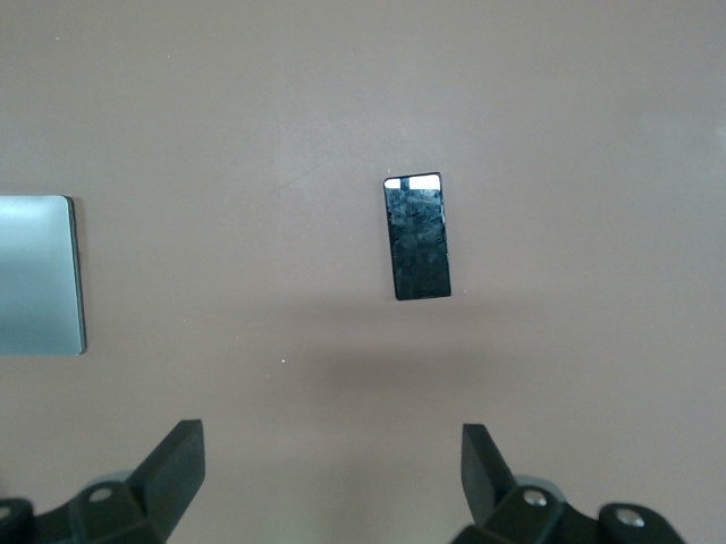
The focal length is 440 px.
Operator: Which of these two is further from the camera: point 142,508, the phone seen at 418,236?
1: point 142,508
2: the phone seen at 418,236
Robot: 2: the phone seen at 418,236
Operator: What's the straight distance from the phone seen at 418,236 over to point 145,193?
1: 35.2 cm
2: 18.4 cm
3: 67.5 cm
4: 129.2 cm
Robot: 1: 35.2 cm
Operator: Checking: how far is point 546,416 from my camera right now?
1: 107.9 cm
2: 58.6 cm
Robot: 2: 58.6 cm
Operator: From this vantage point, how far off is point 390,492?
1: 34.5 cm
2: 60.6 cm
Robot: 2: 60.6 cm
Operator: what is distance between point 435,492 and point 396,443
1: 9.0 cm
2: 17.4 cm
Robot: 1: 9.0 cm
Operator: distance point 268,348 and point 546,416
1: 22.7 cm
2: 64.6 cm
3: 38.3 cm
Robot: 3: 38.3 cm
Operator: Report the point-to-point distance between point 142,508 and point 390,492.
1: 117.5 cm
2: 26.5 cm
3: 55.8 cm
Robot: 3: 55.8 cm
